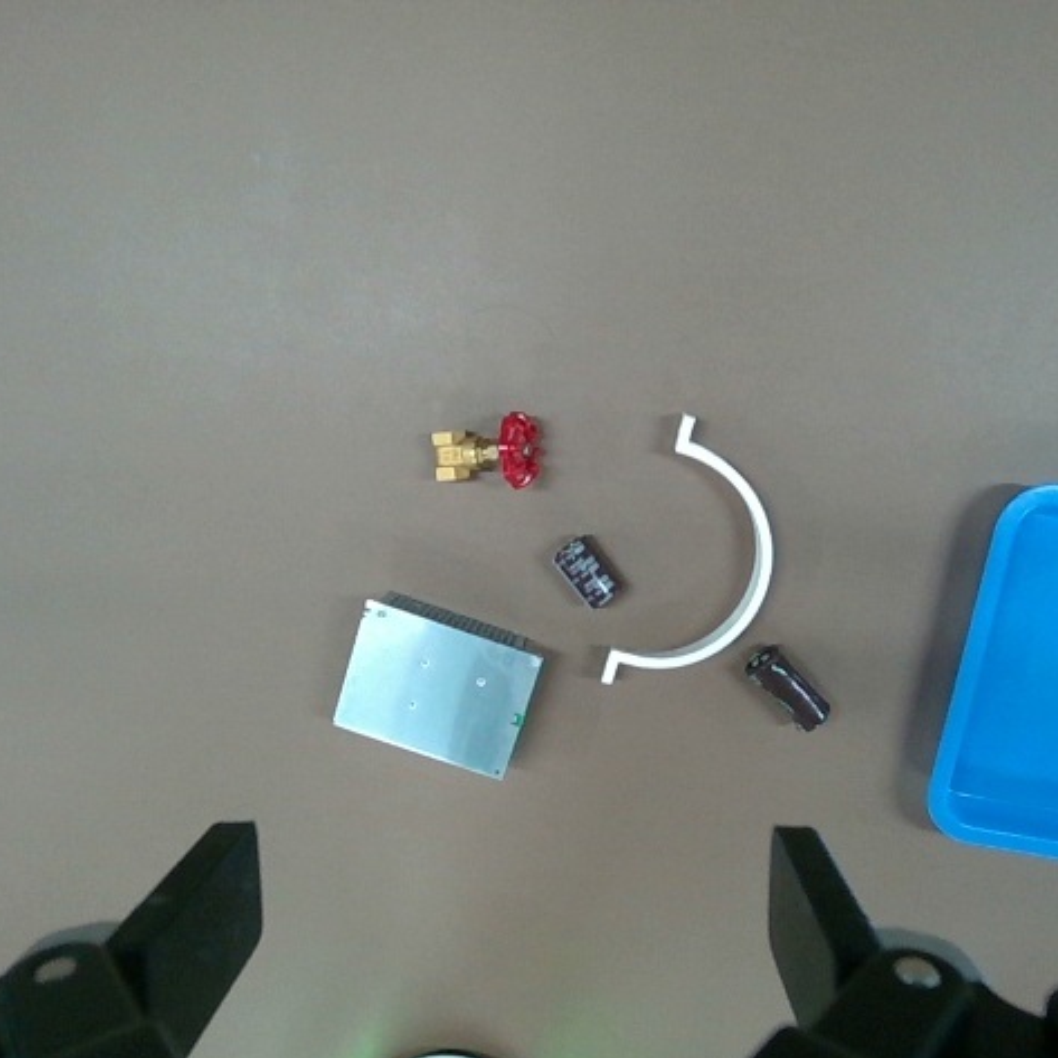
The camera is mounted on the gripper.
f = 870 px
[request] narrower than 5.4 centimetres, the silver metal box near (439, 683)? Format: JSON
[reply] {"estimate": false}
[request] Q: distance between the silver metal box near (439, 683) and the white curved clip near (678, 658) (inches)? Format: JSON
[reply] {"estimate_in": 6.7}
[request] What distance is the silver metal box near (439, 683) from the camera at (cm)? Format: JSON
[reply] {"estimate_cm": 61.4}
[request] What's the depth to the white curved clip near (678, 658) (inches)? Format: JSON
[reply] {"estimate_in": 24.3}
